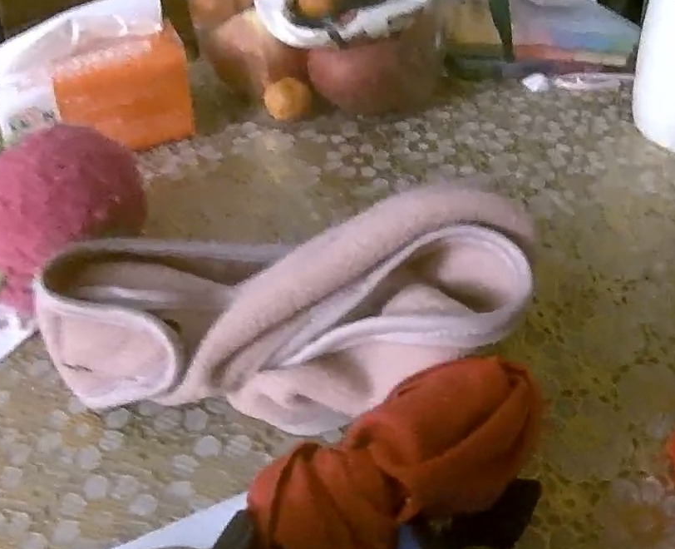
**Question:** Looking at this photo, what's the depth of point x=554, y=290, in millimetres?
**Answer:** 313 mm from the camera.

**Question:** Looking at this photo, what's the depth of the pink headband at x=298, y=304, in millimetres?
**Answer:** 232 mm from the camera.

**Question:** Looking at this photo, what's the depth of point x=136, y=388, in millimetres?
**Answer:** 236 mm from the camera.

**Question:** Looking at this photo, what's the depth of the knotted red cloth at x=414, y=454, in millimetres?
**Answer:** 139 mm from the camera.

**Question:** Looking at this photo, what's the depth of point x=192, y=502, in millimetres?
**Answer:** 223 mm from the camera.

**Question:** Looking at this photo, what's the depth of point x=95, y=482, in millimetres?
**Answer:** 228 mm from the camera.

